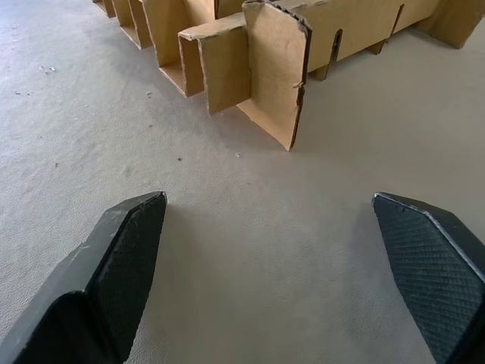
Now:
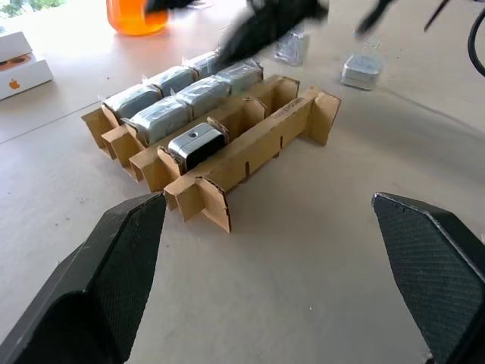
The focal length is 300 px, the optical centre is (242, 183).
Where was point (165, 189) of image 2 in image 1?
[181, 33]
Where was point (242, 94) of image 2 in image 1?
out of view
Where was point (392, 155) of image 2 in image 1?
out of view
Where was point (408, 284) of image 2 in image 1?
on the gripper
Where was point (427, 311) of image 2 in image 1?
on the gripper
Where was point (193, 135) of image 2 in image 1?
out of view
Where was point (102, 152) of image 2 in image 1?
[97, 8]
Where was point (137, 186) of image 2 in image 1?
[138, 56]
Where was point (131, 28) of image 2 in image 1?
out of view
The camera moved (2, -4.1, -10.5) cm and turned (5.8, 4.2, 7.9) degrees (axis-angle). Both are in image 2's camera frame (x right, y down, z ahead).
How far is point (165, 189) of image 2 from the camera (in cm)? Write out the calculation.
In image 1: (181, 33)
Lens distortion: small
Without the rotation = (181, 33) rotated by (-5.8, -4.2, -7.9) degrees = (143, 78)
Disparity in y = 78 − 189 = -111 px
Pixels from centre = 78 − 183 = -105 px
Depth = (focal length × move down − pixels from centre × move ahead) ÷ disparity = (300 × (-4.1) − (-105) × (-10.5)) ÷ (-111) = (-1230 − 1102.5) ÷ (-111) = -2332.5 ÷ (-111) = 21.0 cm
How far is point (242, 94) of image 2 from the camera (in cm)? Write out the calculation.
In image 1: out of view, so can't triangulate
Estimated depth ≈ 28.8 cm
